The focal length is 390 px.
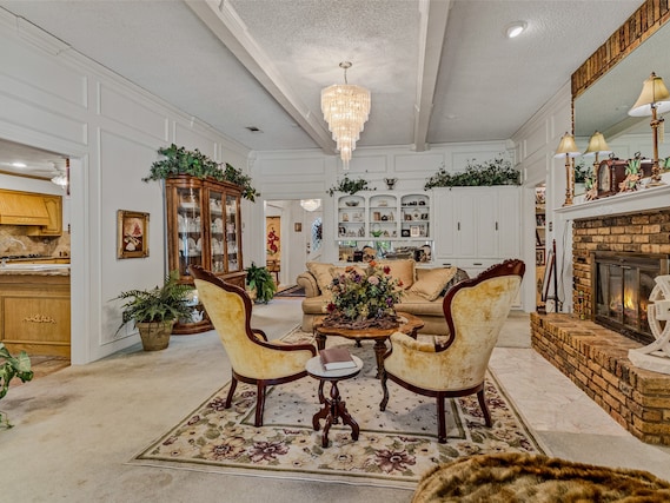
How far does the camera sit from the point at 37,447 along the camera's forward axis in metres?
2.29

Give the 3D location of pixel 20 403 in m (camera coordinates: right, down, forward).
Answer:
(-2.29, 1.11, 2.90)

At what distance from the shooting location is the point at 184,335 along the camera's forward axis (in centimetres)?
492

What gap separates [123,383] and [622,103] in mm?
4772

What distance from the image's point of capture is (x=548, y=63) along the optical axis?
12.3 feet

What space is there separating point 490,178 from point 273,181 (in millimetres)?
4025

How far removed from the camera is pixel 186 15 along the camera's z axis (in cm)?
301

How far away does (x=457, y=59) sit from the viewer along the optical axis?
3667 mm

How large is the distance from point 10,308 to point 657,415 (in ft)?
18.5

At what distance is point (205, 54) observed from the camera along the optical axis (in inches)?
143

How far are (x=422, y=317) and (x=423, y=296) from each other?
0.29 meters

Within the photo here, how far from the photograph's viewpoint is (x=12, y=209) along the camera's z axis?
22.3 feet

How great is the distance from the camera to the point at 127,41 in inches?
135

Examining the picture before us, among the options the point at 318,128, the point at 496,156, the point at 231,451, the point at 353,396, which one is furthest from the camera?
the point at 496,156

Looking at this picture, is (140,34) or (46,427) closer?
(46,427)

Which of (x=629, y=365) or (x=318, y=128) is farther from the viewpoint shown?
(x=318, y=128)

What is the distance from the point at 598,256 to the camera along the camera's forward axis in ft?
11.7

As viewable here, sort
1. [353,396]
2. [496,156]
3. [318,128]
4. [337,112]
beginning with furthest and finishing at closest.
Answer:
[496,156] > [318,128] > [337,112] > [353,396]

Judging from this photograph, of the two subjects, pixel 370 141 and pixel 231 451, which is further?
pixel 370 141

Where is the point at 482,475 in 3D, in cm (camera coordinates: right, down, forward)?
(43, 65, 112)

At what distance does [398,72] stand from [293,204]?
6.94 m

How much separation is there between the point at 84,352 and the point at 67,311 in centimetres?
52

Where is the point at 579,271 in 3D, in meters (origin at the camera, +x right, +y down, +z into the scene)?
(2.58, 0.21, 3.98)
